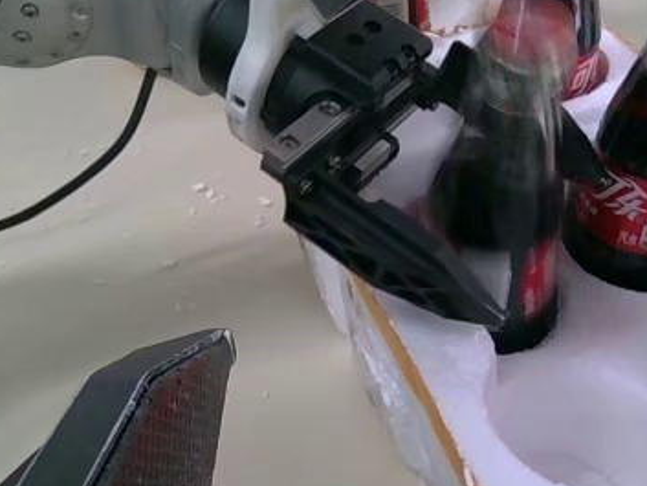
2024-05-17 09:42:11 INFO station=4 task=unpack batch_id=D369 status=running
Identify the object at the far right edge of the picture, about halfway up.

It is a bottle of dark cola with a red label.

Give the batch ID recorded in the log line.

D369

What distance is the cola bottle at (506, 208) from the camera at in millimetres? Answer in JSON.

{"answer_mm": 231}

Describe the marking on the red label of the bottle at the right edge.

White Chinese characters

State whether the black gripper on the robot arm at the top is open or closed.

It is open, with its fingers spread around a bottle.

